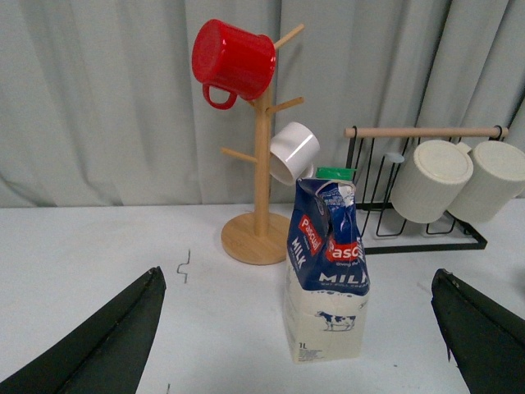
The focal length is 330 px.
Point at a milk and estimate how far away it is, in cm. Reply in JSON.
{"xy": [327, 280], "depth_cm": 28.8}
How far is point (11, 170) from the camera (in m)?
0.542
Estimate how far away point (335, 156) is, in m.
0.556
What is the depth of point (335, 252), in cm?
27.3
